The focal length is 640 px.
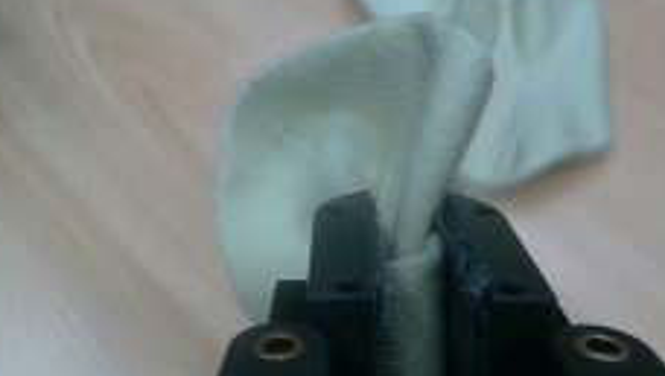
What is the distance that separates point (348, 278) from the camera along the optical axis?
7.8 cm

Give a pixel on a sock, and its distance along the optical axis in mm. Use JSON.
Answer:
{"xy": [366, 147], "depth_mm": 115}

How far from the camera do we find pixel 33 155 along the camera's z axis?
0.237 meters

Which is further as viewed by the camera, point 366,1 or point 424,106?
point 366,1

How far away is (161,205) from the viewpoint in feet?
0.734

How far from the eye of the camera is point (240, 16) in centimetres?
27.8

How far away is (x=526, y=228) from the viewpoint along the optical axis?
0.215 meters

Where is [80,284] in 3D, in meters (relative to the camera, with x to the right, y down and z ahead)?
(-0.083, 0.032, 0.207)

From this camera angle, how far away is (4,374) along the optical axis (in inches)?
7.50

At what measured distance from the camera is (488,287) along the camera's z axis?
76 millimetres

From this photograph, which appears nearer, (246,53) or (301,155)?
(301,155)

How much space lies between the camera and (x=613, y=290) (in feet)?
0.662

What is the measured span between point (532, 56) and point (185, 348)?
16.9 cm

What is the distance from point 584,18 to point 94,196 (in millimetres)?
208

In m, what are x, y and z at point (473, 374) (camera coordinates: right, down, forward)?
(0.017, 0.023, 0.076)

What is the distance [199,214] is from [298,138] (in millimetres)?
106

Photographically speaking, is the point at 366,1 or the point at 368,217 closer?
the point at 368,217

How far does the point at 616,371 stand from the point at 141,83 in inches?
8.97
